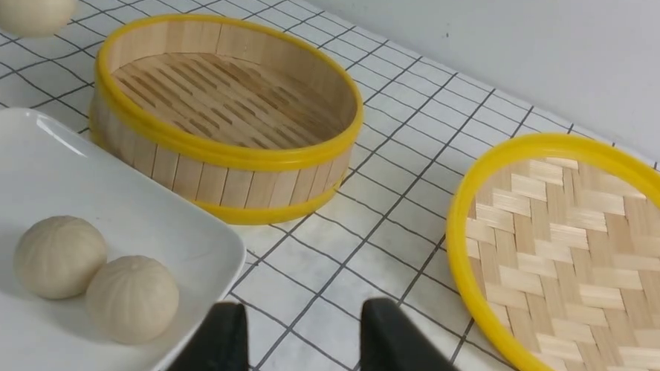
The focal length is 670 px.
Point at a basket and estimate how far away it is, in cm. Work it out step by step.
Position in the image: (227, 108)
Endpoints: (107, 40), (343, 177)
Size in the image = √((343 - 107)² + (177 - 40)²) = 273 px
Actual size ≈ 22.4 cm
Distance from the camera = focal length × actual size / size in the image = 670 × 22.4 / 273 = 55.0 cm
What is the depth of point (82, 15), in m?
0.723
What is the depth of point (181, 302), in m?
0.422
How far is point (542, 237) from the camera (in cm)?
51.0
